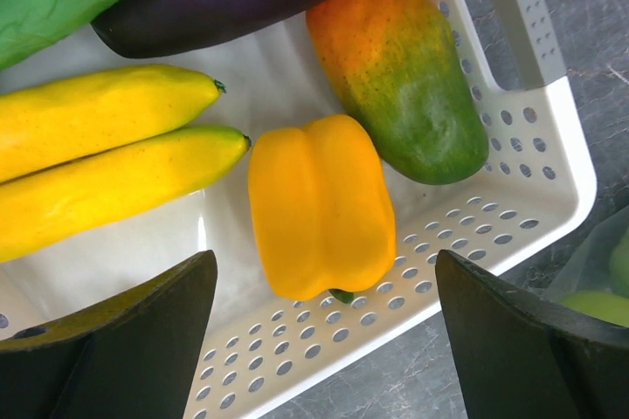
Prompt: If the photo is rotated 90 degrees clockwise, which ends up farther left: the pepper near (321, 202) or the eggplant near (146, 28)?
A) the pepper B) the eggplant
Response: A

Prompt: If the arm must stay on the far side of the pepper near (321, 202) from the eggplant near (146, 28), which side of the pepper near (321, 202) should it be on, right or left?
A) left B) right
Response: B

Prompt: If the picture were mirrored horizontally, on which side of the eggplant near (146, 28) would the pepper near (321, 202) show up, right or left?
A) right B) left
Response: B

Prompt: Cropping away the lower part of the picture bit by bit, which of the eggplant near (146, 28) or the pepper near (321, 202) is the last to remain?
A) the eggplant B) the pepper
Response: A

